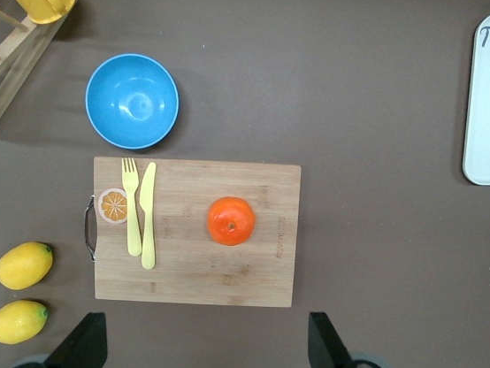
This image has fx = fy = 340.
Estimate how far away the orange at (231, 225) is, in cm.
50.7
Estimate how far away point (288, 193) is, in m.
0.549
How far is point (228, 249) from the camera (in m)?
0.560
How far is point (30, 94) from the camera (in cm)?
54.8
